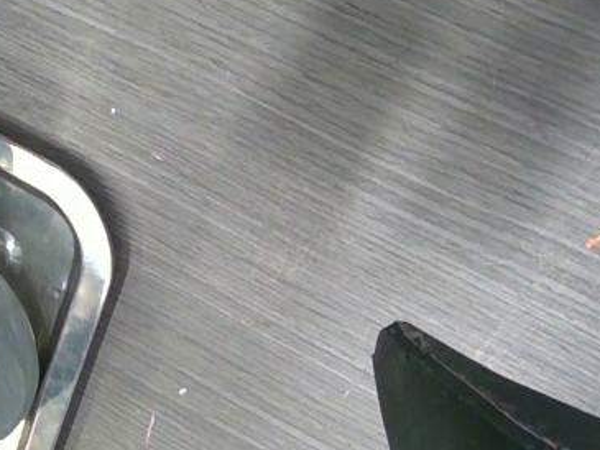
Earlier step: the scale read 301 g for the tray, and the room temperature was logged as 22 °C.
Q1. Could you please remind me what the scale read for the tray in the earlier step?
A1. The scale read 301 g for the tray.

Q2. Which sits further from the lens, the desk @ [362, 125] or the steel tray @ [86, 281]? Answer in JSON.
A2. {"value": "steel tray"}

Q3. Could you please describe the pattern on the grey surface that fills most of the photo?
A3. It has fine, streaky lines running diagonally across it, like wood grain.

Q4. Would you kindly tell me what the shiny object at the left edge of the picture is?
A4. A metal tray

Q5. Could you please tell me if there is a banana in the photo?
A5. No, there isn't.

